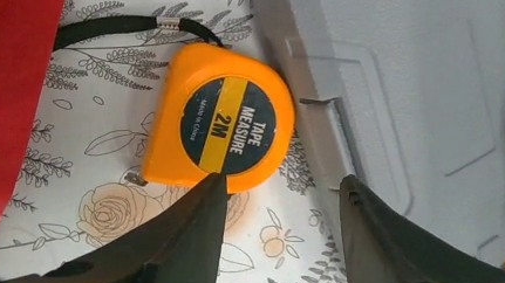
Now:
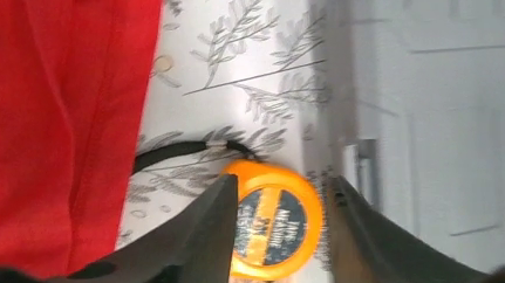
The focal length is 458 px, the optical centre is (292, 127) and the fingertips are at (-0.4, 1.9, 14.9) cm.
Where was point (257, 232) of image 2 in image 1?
[216, 132]
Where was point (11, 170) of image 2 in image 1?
out of view
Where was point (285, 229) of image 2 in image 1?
[249, 132]
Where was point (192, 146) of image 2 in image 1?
[136, 23]
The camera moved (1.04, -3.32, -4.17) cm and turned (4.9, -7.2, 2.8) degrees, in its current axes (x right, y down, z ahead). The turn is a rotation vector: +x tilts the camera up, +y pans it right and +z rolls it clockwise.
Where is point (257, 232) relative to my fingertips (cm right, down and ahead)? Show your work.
In image 1: (216, 132)
Lens distortion: small
Corrected for the turn = (216, 132) rotated by (-4.9, 7.2, -2.8) degrees = (275, 173)
Shift in y = 173 - 232 = -59 px
Pixels from centre = 173 - 127 = 46 px
Depth = (focal length · move down - pixels from centre · move ahead) / shift = (458 · (-3.32) - 46 · (-4.17)) / (-59) = (-1520.56 - (-191.82)) / (-59) = -1328.74 / (-59) = 22.5 cm
Right of the camera = (x - centre x) · depth / focal length = (257 - 292) · 22.5 / 458 = -1.7 cm
Down from the camera = (y - centre y) · depth / focal length = (232 - 127) · 22.5 / 458 = 5.2 cm
Offset = (right, down, depth) - fingertips = (-1.7, 5.2, 22.5) - (-0.4, 1.9, 14.9) = (-1.3, 3.3, 7.6) cm
Between the fingers? no
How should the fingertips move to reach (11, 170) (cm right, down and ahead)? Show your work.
In image 1: out of view, so can't triangulate
Depth ≈ 19.5 cm
Right of the camera = (x - centre x) · depth / focal length = (11 - 292) · 19.5 / 458 = -12.0 cm
Down from the camera = (y - centre y) · depth / focal length = (170 - 127) · 19.5 / 458 = 1.8 cm
Offset = (right, down, depth) - fingertips = (-12.0, 1.8, 19.5) - (-0.4, 1.9, 14.9) = (-11.6, -0.1, 4.6) cm
Between the fingers? no
